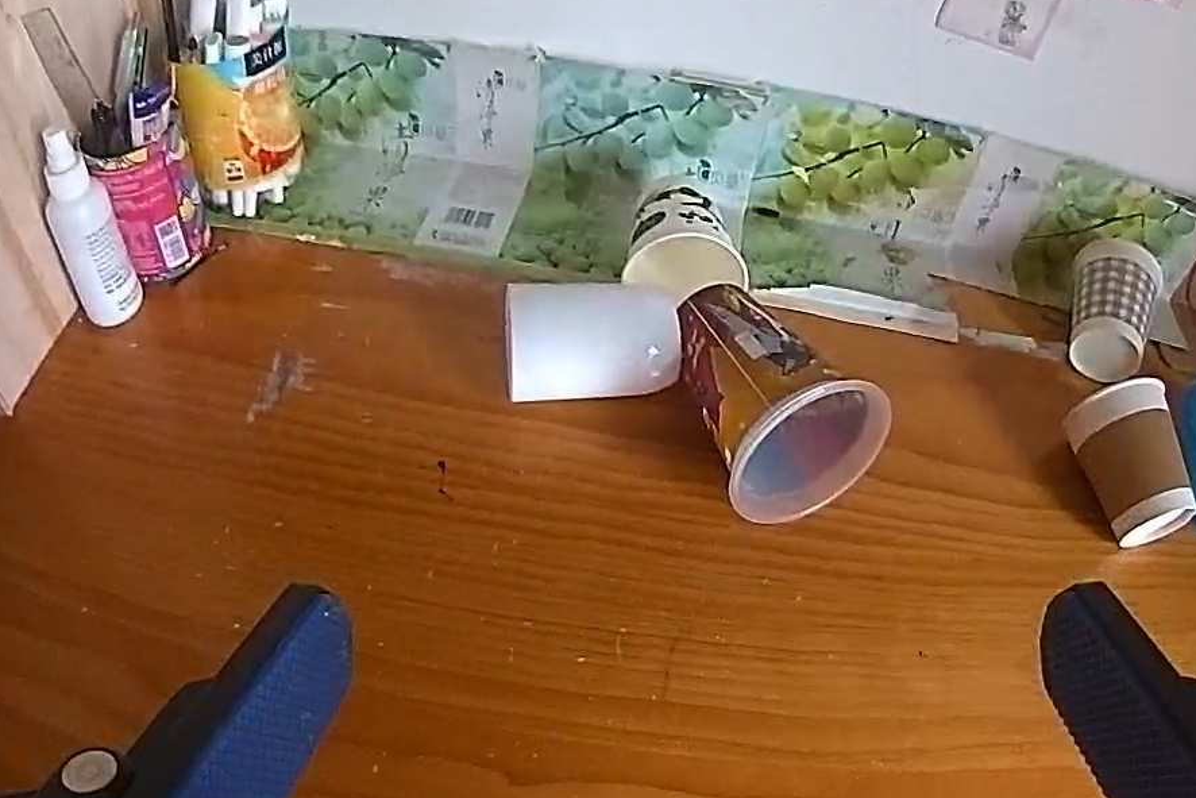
### After trading the spots of the white paper cup at [577, 343] and the brown cup at [794, 447], which way would the white paper cup at [577, 343] have moved in the picture, left or right?
right

### Shifting the white paper cup at [577, 343] which way, right or left in the camera view, would widen the horizontal gap between it and the brown cup at [794, 447]?
left

